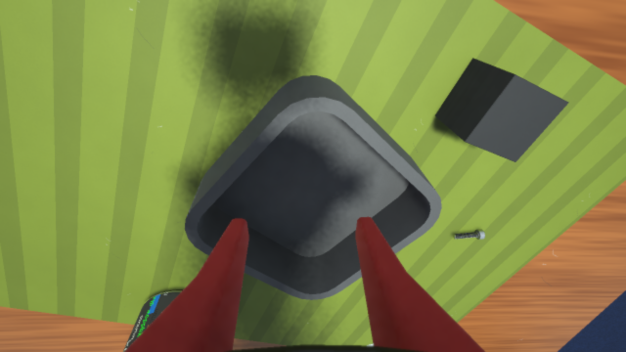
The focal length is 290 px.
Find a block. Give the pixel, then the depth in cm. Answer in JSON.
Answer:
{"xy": [498, 110], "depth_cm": 13.3}

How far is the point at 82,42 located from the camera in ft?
0.44

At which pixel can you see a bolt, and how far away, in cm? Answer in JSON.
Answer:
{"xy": [475, 234], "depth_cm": 22.1}

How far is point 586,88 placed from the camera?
0.17m

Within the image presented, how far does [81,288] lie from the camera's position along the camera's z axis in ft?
0.73

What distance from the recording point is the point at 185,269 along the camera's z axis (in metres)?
0.22

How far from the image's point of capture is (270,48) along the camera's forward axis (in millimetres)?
142

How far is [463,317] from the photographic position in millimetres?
295

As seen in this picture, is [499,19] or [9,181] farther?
[9,181]

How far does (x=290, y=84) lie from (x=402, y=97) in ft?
0.21

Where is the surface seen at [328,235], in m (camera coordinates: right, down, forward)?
(0.011, 0.043, 0.210)

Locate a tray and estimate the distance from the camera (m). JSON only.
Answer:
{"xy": [311, 190], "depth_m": 0.187}

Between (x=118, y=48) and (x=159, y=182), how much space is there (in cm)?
7.6

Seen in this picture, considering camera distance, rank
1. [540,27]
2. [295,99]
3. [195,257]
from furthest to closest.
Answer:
[195,257], [540,27], [295,99]

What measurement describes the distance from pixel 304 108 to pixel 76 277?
22.1cm

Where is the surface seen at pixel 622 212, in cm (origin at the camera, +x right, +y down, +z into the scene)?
(24.5, 2.9, 23.1)

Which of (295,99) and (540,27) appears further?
(540,27)

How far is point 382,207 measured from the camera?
0.658ft

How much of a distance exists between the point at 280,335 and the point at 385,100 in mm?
244

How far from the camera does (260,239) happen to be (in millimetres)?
200
